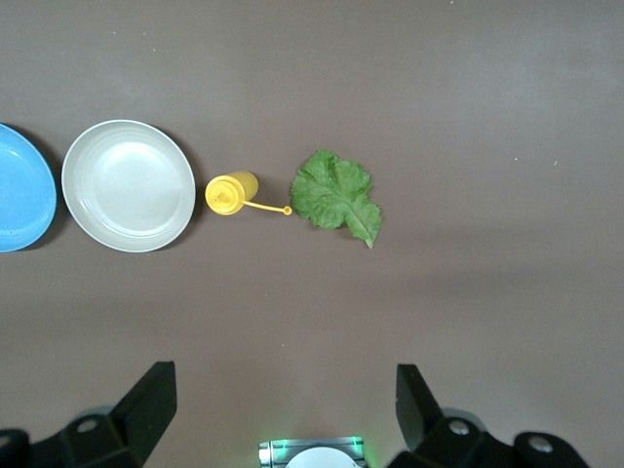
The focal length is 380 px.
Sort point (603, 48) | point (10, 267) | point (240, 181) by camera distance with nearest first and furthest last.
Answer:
point (240, 181) < point (603, 48) < point (10, 267)

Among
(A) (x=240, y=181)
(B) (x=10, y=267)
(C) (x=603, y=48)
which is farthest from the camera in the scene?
(B) (x=10, y=267)

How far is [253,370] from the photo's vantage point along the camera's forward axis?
0.666 meters

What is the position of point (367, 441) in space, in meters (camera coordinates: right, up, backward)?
(0.099, -0.388, -0.707)

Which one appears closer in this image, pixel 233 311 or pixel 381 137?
pixel 381 137

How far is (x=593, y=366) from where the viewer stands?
68.0 cm

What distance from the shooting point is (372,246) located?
0.616m

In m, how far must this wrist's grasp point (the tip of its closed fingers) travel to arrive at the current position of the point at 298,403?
0.576

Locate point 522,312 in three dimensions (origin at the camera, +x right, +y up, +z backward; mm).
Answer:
(361, -134, -651)

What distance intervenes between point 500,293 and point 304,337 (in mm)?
344

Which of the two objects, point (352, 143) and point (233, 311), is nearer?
point (352, 143)

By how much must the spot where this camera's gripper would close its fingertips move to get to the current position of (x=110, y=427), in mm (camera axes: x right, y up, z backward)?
(-49, 4, 55)

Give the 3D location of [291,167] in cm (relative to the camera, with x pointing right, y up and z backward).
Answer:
(-3.6, 10.6, -58.4)

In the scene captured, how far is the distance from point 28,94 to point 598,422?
3.681ft

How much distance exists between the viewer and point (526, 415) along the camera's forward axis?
70.1 cm

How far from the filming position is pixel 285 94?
0.558 meters

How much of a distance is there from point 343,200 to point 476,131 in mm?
230

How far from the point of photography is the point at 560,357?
2.211 ft

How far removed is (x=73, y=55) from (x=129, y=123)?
0.414ft

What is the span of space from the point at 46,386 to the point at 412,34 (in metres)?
0.843

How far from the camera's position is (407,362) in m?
0.669

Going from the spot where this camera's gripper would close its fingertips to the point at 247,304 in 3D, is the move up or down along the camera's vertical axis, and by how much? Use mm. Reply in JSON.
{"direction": "down", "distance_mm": 57}

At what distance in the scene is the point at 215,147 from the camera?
22.62 inches

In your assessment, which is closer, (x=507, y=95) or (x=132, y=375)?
(x=507, y=95)

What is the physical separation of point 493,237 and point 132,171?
0.585 metres

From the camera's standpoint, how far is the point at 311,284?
63.0cm

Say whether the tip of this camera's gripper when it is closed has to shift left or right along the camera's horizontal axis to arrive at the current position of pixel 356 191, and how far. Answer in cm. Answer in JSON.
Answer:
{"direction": "right", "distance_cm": 7.5}
